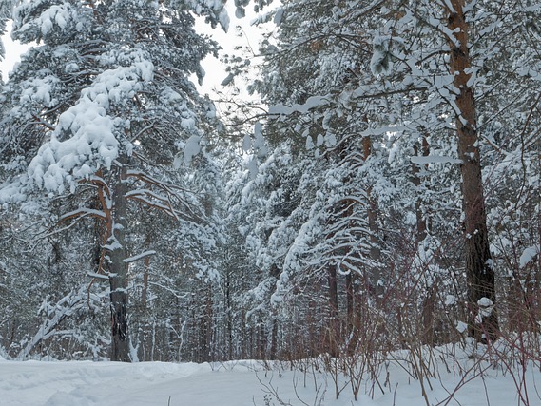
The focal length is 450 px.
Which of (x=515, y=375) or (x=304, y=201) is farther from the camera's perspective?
(x=304, y=201)

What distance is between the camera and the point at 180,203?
10802 mm

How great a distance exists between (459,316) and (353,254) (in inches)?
352

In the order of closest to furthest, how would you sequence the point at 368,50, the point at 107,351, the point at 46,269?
the point at 368,50 < the point at 46,269 < the point at 107,351

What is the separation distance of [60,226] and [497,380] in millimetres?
9804

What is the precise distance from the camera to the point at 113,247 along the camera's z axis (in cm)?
933

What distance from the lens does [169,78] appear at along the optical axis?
10183 millimetres

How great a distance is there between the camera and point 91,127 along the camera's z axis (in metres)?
7.62

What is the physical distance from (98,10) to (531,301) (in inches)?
398

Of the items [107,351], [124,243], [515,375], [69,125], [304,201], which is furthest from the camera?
[107,351]

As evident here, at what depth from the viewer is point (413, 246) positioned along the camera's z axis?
326 centimetres

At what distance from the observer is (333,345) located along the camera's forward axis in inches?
165

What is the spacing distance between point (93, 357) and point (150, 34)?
8.54 meters

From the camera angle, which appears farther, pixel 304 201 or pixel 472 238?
pixel 304 201

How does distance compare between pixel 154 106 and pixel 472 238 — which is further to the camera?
pixel 154 106

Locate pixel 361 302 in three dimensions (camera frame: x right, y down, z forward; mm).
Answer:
(702, 768, 3495)

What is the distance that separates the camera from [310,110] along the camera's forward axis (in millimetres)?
4462

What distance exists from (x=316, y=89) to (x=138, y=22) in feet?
14.4

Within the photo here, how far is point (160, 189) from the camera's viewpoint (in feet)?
36.5

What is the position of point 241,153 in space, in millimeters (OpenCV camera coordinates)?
(-288, -482, 4401)

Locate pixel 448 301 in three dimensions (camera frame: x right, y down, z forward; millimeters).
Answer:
(1215, 676, 3115)

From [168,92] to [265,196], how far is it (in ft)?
24.5

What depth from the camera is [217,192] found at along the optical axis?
36.9ft
